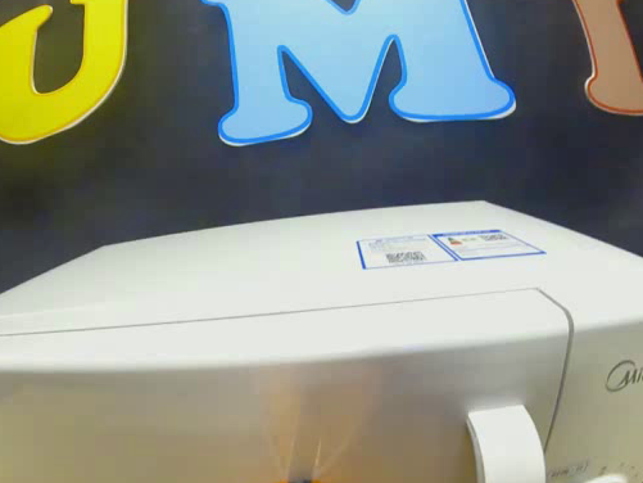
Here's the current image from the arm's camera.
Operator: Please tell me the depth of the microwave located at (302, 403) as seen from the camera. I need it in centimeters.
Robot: 10.8 centimetres
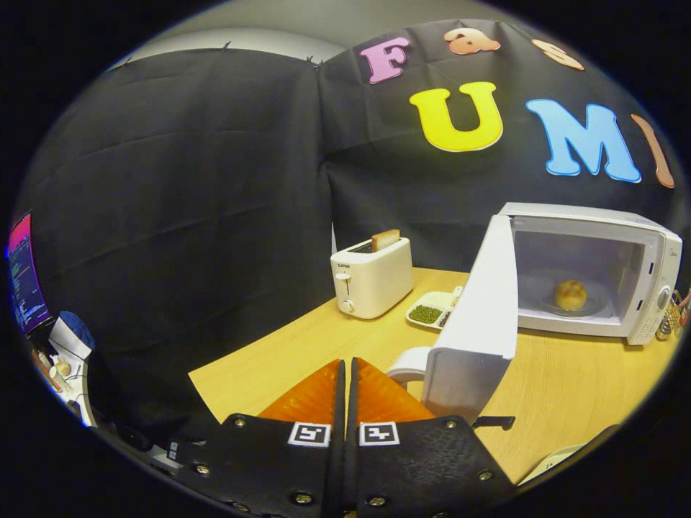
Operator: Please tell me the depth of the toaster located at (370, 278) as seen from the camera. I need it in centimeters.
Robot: 45.4 centimetres
